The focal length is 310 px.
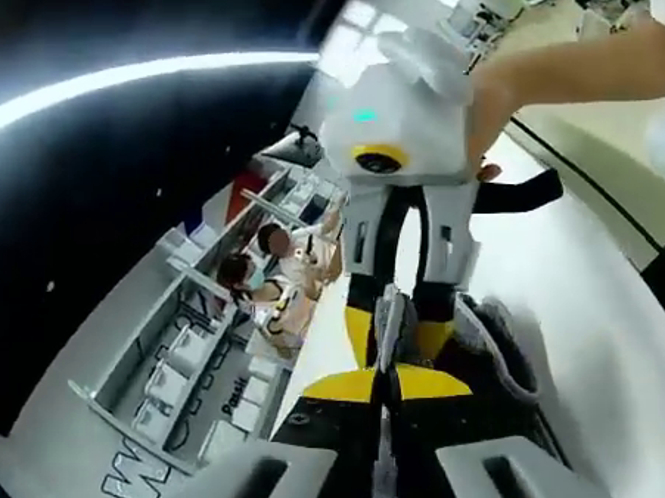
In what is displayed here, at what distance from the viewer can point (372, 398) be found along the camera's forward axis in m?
0.089

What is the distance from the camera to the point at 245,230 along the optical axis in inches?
146.35

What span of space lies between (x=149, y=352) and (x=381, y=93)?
2951 millimetres

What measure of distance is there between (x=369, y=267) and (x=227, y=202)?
14.856 feet

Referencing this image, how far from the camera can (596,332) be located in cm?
14.8

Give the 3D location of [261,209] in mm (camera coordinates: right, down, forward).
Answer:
(-919, -490, 3940)

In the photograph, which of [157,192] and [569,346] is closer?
[569,346]

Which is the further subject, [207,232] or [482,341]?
[207,232]

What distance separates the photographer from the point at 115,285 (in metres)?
2.708

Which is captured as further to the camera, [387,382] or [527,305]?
[527,305]

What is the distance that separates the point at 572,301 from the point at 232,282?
1563mm

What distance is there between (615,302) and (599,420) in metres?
0.081

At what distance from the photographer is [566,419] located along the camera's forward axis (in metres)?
0.135

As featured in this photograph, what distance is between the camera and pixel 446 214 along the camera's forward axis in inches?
6.68

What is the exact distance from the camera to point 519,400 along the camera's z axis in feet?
0.547

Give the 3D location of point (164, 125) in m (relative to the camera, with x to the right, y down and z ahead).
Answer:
(-1.720, -1.164, 2.613)

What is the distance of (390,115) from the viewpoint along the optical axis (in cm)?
13.1

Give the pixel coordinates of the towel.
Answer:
[390,318]
